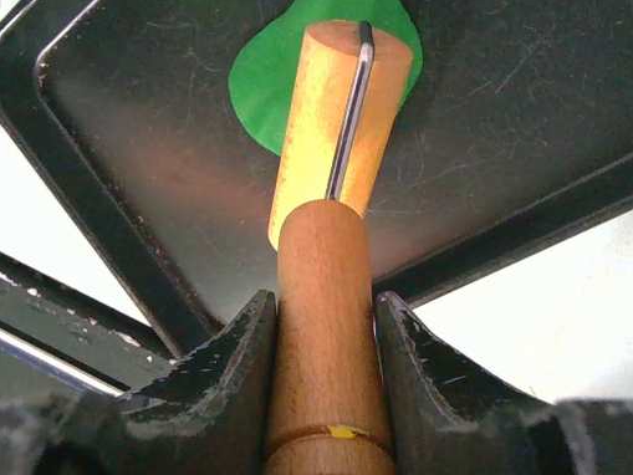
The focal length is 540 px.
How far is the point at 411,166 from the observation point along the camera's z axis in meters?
0.277

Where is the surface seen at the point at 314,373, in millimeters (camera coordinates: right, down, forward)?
(0, 28, 112)

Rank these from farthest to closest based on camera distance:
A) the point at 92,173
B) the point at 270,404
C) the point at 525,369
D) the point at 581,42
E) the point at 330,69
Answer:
the point at 92,173 > the point at 525,369 > the point at 581,42 > the point at 330,69 > the point at 270,404

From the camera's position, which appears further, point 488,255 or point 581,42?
point 488,255

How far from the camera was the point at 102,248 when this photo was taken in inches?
13.01

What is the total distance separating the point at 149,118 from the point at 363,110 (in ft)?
0.541

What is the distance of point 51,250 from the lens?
0.363m

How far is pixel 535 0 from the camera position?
0.235 metres

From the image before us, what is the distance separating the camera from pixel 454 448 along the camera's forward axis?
6.0cm

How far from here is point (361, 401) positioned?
0.108 meters

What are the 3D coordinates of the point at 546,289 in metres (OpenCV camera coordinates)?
(0.122, 0.027, 0.281)

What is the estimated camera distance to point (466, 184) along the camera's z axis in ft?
0.893

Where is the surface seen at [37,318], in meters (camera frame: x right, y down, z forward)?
(-0.199, 0.058, 0.386)

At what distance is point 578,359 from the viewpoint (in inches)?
11.39

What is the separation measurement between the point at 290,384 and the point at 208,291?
23.7cm

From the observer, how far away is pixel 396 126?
27.2 centimetres

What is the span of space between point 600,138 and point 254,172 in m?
0.178

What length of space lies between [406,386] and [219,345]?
0.120ft

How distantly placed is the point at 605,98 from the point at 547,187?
0.156 feet

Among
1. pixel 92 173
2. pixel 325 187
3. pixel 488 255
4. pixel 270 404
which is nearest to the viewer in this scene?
pixel 270 404

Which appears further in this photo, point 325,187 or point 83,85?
point 83,85

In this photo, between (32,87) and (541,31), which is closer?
(541,31)

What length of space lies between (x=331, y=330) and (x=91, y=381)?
0.329 meters
